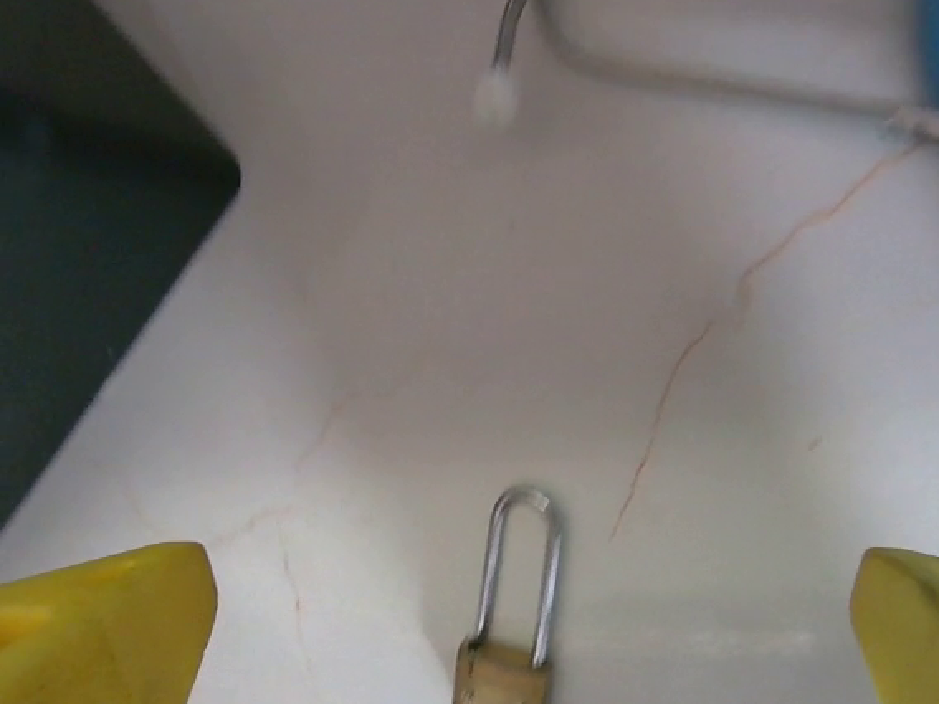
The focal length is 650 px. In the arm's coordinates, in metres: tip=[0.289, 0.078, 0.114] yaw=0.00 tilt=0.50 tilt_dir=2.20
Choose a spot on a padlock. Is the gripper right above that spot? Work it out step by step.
Padlock: pixel (500, 689)
Going straight down, the gripper lands at: (640, 435)
Gap right in the picture ≈ -0.041 m
Gap up in the picture ≈ -0.082 m
Picture right, in the arm's axes = (cos(yaw), sin(yaw)) = (cos(0.00), sin(0.00)) = (1.000, 0.000)
Picture up, in the arm's axes = (-sin(yaw), cos(yaw)) = (0.000, 1.000)
Move = gap right * picture right + gap up * picture up = -0.041 * (1.000, 0.000) + (-0.082) * (0.000, 1.000) = (-0.041, -0.082) m
New position = tip + move = (0.289, 0.078) + (-0.041, -0.082) = (0.248, -0.004) m
Distance to move = sqrt((-0.041)^2 + (-0.082)^2) = 0.092 m
Lined up (within 0.02 m)? 0.092 >= 0.02, so no
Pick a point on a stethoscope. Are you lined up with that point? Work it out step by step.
Stethoscope: pixel (665, 78)
Going straight down, the gripper lands at: (640, 435)
Gap right in the picture ≈ 0.006 m
Gap up in the picture ≈ 0.103 m
Picture right, in the arm's axes = (cos(yaw), sin(yaw)) = (cos(0.00), sin(0.00)) = (1.000, 0.000)
Picture up, in the arm's axes = (-sin(yaw), cos(yaw)) = (0.000, 1.000)
Move = gap right * picture right + gap up * picture up = 0.006 * (1.000, 0.000) + 0.103 * (0.000, 1.000) = (0.006, 0.103) m
New position = tip + move = (0.289, 0.078) + (0.006, 0.103) = (0.295, 0.181) m
Distance to move = sqrt(0.006^2 + 0.103^2) = 0.103 m
Lined up (within 0.02 m)? 0.103 >= 0.02, so no
